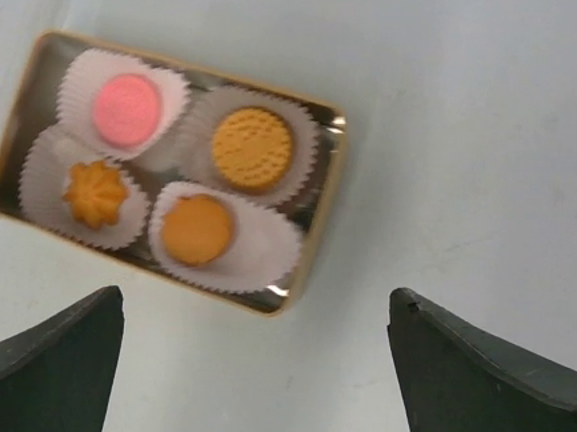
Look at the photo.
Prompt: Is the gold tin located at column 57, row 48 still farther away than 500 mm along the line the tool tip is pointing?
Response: no

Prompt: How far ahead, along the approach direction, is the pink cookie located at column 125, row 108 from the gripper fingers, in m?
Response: ~0.188 m

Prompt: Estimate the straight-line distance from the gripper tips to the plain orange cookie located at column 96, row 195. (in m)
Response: ~0.204 m

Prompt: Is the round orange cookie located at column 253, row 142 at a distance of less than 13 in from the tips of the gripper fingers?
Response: yes

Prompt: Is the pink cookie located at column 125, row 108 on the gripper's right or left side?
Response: left

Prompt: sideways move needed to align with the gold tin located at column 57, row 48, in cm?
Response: left 11.8 cm

